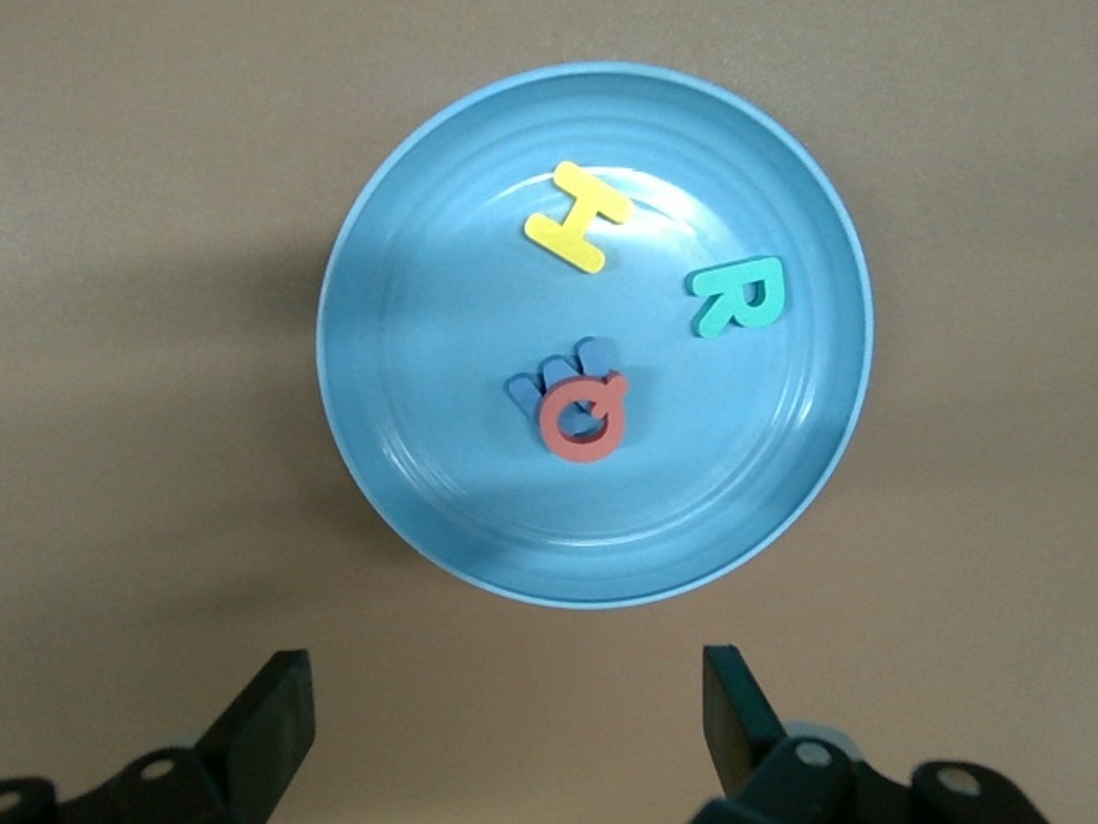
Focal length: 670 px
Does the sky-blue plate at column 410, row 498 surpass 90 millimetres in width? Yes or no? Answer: yes
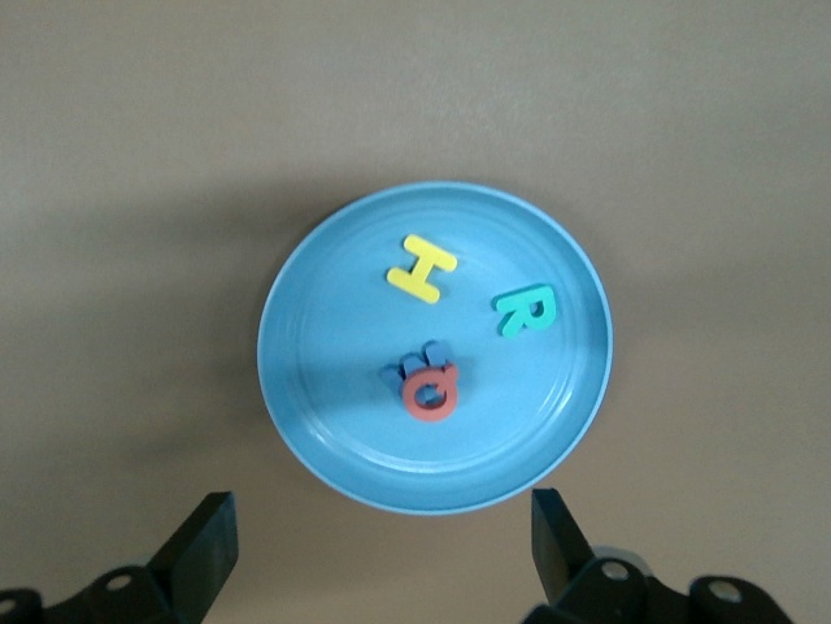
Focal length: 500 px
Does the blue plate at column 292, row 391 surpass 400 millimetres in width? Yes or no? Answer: no
